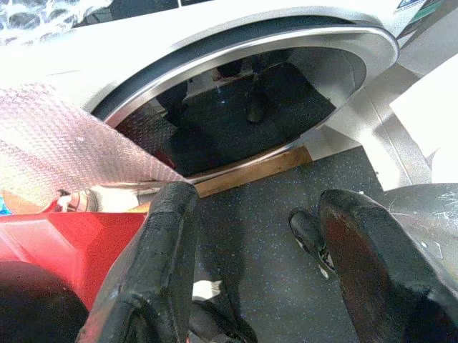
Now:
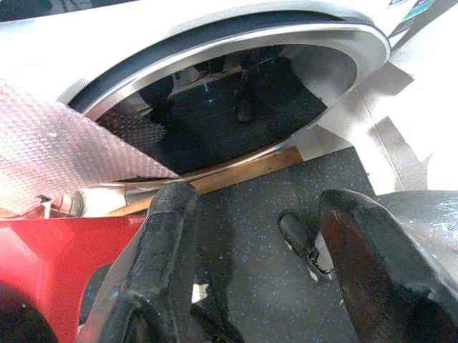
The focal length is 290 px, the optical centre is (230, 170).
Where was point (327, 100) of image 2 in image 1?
[335, 101]
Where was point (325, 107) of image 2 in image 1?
[334, 107]
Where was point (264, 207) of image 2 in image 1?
[274, 206]
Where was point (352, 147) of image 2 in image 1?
[360, 146]
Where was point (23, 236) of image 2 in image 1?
[58, 227]
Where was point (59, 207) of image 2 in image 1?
[76, 207]
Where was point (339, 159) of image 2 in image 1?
[348, 159]
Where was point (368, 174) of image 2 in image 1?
[376, 172]
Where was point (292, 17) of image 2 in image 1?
[303, 22]
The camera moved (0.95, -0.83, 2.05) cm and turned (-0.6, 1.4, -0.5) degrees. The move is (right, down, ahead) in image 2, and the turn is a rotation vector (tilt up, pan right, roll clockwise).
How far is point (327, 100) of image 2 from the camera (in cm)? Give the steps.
In image 1: (335, 101)
Lens distortion: small
Without the rotation = (335, 101) rotated by (0.6, -1.4, 0.5) degrees = (328, 99)
Shift in x = 328 − 327 = 1 px, too small to triangulate
Depth ≈ 52.0 cm
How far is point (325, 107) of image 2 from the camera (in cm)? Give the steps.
In image 1: (334, 107)
Lens distortion: small
Without the rotation = (334, 107) rotated by (0.6, -1.4, 0.5) degrees = (327, 105)
Shift in x = 327 − 325 = 2 px, too small to triangulate
Depth ≈ 56.4 cm
